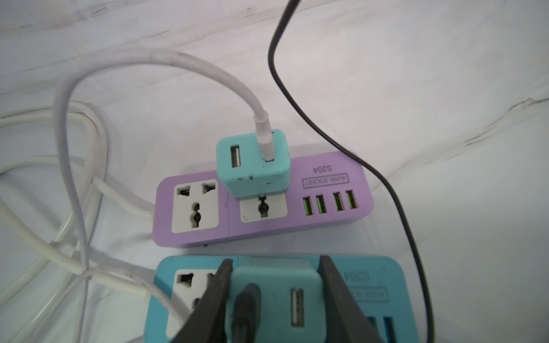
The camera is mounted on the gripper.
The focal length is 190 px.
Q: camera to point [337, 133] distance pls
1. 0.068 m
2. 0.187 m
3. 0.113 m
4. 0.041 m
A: 2
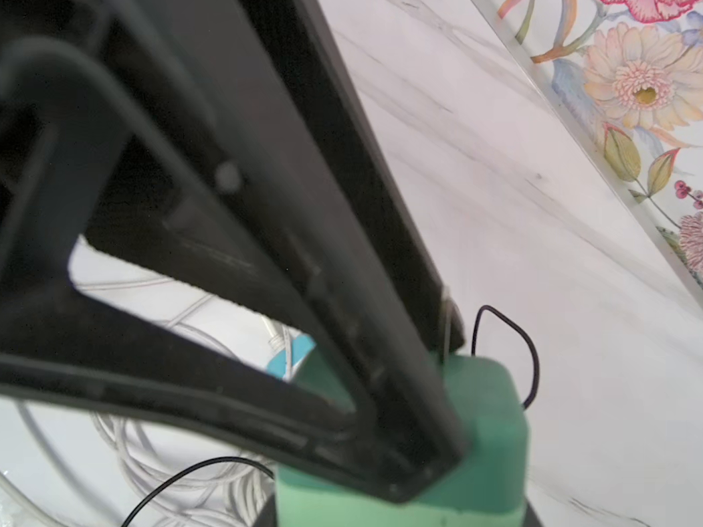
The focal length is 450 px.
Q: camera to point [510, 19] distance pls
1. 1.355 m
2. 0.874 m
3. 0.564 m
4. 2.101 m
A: 3
